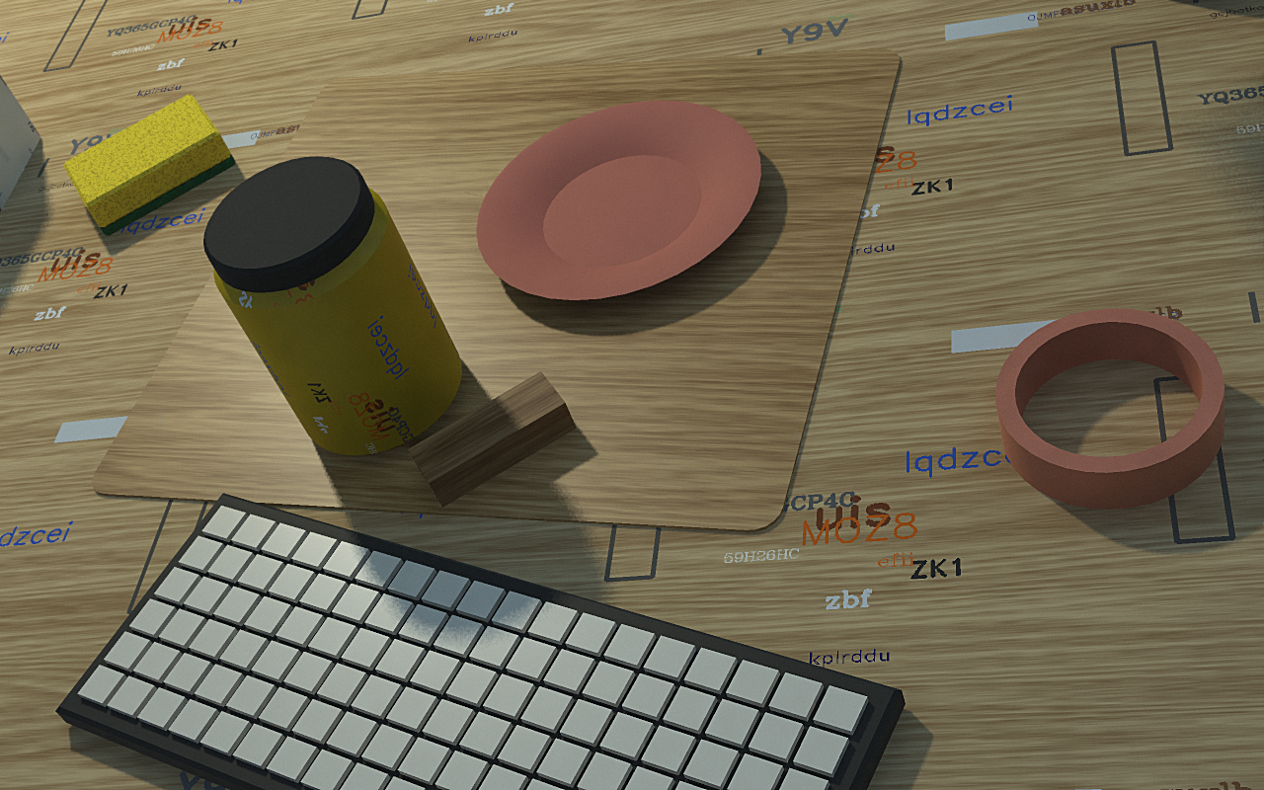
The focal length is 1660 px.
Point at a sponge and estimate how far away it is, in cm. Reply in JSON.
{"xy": [148, 164], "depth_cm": 100.6}
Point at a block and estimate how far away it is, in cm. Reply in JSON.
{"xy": [492, 438], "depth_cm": 77.7}
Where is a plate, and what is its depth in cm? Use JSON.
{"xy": [618, 199], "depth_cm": 89.5}
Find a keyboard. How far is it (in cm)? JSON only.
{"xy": [448, 678], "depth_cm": 69.4}
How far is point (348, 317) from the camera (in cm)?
75.1
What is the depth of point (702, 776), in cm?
63.0
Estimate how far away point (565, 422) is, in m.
0.79
